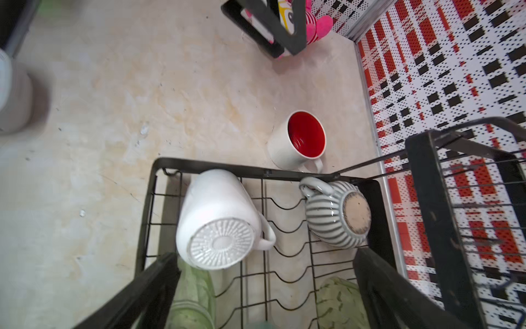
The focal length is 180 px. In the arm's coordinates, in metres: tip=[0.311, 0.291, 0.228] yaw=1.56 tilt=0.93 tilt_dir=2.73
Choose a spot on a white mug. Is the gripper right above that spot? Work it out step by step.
White mug: pixel (222, 224)
Where the gripper would land: (211, 251)
Gap right in the picture ~ 0.004 m
Gap up in the picture ~ 0.025 m
Picture right, in the arm's axes = (cos(yaw), sin(yaw)) = (cos(1.56), sin(1.56)) = (0.011, 1.000)
Picture up, in the arm's axes = (-sin(yaw), cos(yaw)) = (-1.000, 0.011)
Move = gap right * picture right + gap up * picture up = 0.004 * (0.011, 1.000) + 0.025 * (-1.000, 0.011) = (-0.025, 0.004) m
New position = tip + move = (0.311, 0.291) + (-0.025, 0.004) = (0.286, 0.295) m
Distance to move = sqrt((-0.025)**2 + 0.004**2) = 0.025 m
Lined up (within 0.02 m)? 0.025 >= 0.02, so no
